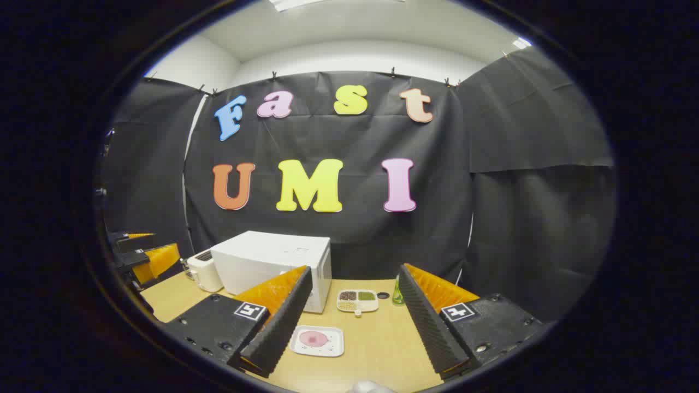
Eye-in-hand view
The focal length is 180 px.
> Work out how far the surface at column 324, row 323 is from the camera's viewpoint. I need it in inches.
Roughly 17.3 in
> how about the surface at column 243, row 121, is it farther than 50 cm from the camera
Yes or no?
Yes
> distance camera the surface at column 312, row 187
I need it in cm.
Roughly 89.1 cm
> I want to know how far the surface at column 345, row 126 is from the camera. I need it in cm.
Roughly 86.7 cm
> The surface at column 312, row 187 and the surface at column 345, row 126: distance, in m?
Roughly 0.415 m
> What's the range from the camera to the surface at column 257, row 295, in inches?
Roughly 3.4 in
